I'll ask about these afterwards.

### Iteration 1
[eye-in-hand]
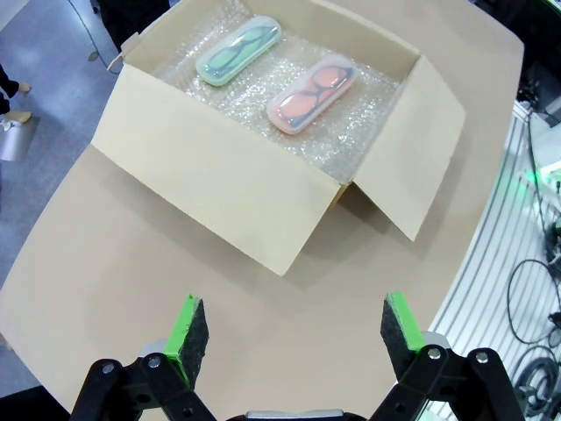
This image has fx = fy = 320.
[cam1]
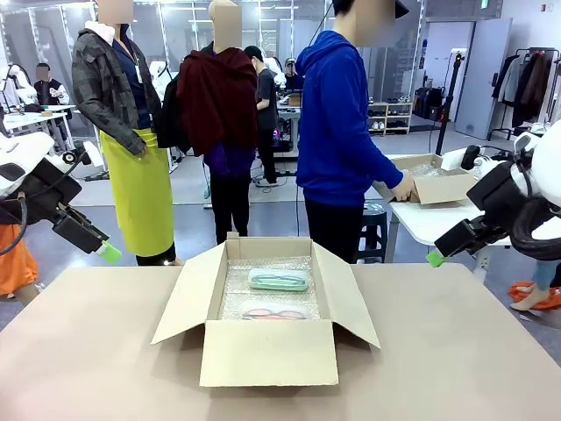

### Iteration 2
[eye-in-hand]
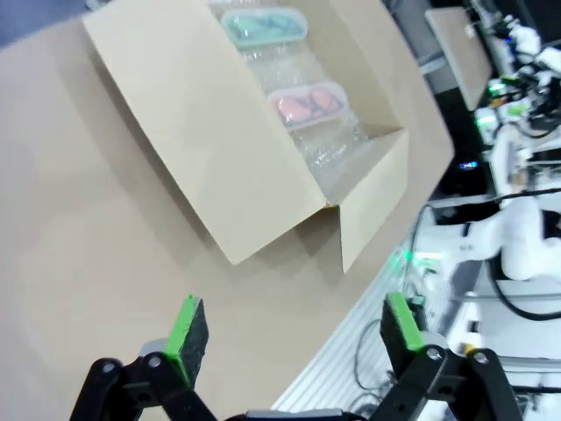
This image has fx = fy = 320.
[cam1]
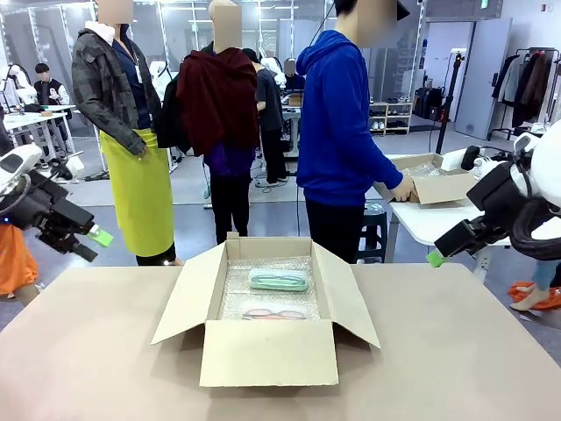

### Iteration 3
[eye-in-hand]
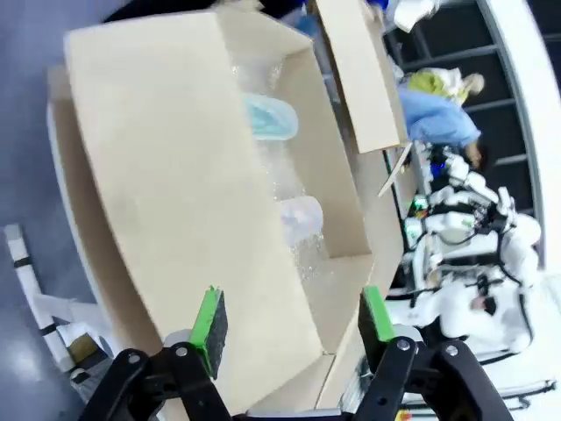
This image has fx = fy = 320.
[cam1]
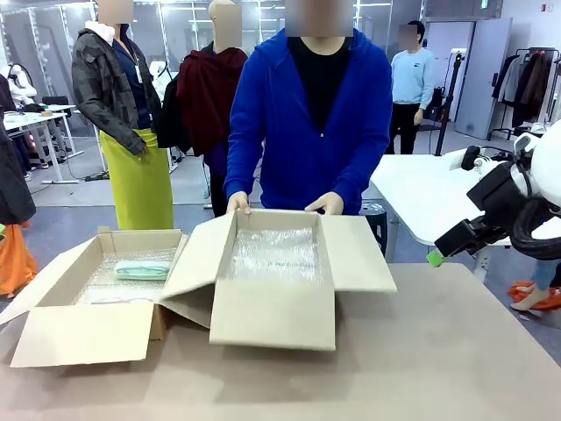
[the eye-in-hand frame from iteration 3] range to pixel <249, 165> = 261 millimeters
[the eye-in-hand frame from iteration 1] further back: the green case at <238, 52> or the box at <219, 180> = the green case
